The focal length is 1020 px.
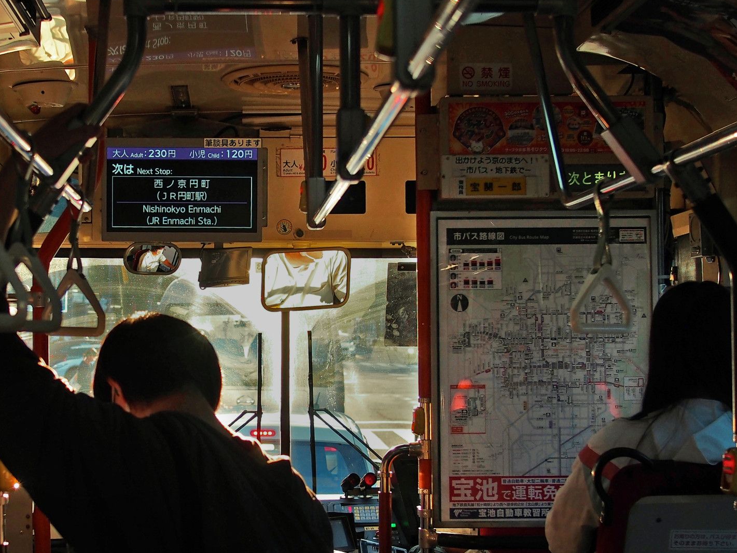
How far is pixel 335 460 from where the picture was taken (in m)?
5.97

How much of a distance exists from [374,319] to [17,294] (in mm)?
4596

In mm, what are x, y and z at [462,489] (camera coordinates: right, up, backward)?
(330, -759, -3669)

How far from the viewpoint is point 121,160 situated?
4031 mm

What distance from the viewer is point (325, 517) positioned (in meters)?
1.91

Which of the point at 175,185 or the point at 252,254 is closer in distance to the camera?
the point at 175,185

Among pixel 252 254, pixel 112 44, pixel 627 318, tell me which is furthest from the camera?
pixel 252 254

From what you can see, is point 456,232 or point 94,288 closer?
point 456,232

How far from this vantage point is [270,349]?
19.3ft

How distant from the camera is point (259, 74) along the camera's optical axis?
444 cm

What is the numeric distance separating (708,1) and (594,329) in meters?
1.44

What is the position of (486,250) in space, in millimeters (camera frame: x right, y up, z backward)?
(411, 91, -3729)

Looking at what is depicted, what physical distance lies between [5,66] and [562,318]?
7.79ft

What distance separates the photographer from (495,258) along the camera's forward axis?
373 centimetres

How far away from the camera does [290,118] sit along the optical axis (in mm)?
5237

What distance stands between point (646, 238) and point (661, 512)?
1.47 metres

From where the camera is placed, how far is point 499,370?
3.70 m

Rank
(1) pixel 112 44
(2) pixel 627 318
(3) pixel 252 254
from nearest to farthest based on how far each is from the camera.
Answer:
(2) pixel 627 318 → (1) pixel 112 44 → (3) pixel 252 254

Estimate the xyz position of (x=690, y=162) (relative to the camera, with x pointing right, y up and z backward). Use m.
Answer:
(0.49, 0.17, -1.65)

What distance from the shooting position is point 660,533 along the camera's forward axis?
2576 millimetres

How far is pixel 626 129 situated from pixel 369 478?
3.94m

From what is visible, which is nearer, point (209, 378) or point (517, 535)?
point (209, 378)

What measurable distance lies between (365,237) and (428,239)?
182cm
